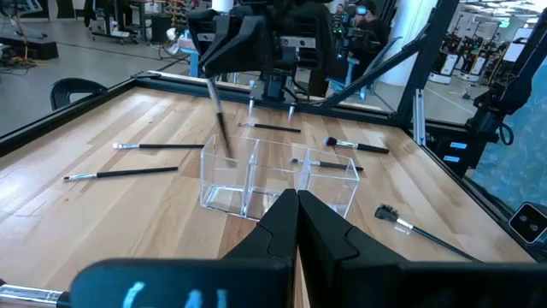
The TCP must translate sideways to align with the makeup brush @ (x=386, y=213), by 145 millimeters right.
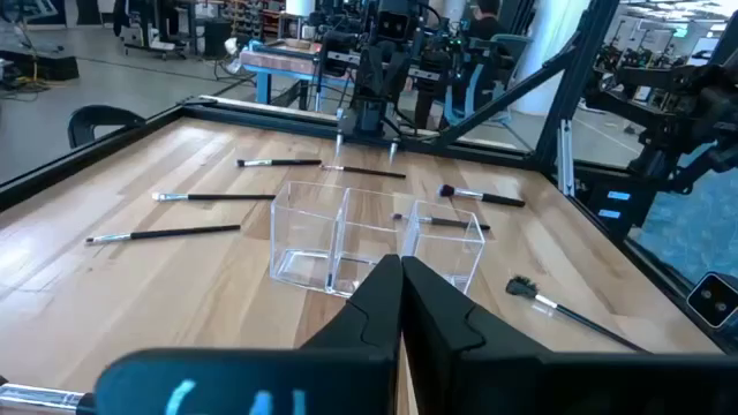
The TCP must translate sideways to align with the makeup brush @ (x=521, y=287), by 145 millimeters right.
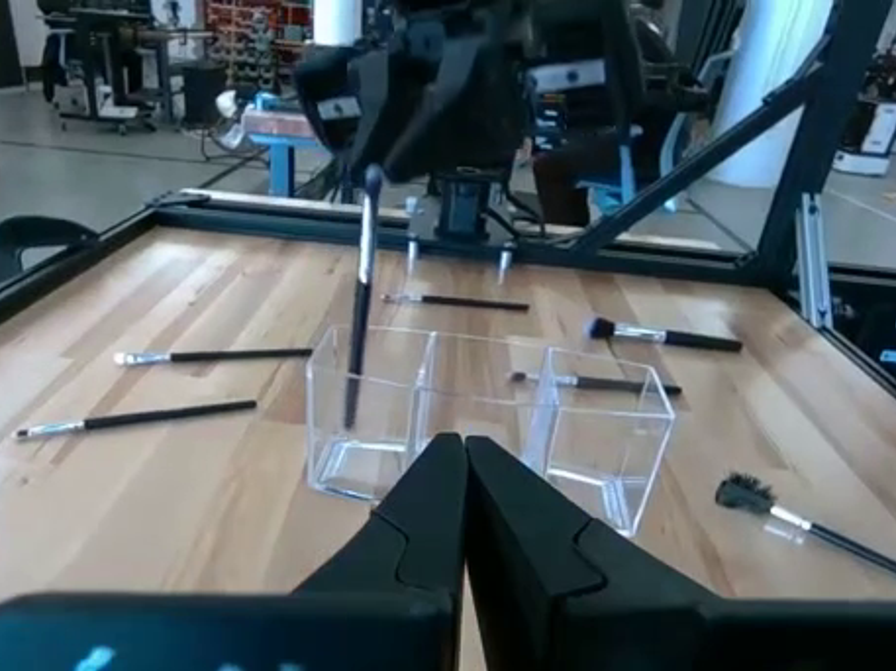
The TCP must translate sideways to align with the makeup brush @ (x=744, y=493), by 184 millimeters right.
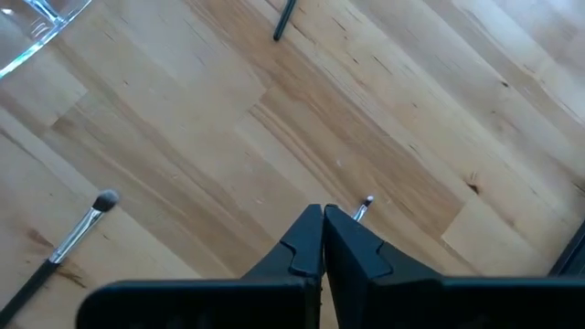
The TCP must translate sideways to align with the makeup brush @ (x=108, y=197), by 136 millimeters left.
